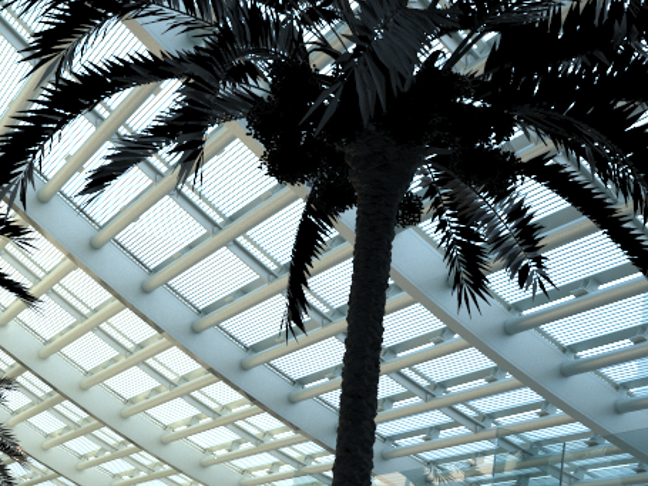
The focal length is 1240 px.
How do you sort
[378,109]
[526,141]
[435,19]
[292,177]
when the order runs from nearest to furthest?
[435,19], [378,109], [292,177], [526,141]

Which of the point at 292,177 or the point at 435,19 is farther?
the point at 292,177

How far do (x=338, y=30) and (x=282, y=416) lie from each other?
891 centimetres

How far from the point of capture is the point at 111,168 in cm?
952

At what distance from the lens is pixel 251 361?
64.8 feet

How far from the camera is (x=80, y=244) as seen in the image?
63.7 ft

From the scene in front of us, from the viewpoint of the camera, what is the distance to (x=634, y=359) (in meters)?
14.3

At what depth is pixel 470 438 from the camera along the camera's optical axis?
18.5 m

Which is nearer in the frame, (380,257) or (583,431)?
(380,257)

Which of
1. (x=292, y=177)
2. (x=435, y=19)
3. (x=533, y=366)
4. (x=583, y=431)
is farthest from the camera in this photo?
(x=583, y=431)

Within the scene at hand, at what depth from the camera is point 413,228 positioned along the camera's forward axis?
1505cm

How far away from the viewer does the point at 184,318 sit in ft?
65.2

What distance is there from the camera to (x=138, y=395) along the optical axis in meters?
25.0

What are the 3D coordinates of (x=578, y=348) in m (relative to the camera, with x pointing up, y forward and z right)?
(-1.25, 15.49, 3.16)

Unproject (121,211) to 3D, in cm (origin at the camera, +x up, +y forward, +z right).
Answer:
(38, 1847, -282)

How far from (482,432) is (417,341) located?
196cm

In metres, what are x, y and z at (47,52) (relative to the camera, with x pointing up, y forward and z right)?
(1.14, 8.63, -1.73)

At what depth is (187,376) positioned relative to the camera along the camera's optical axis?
22.8 m

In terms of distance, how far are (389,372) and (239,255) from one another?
8.49 feet

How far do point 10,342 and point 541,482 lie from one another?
1875cm

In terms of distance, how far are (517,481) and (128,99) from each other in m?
9.51

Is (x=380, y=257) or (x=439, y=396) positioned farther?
(x=439, y=396)

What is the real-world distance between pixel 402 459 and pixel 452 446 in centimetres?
211
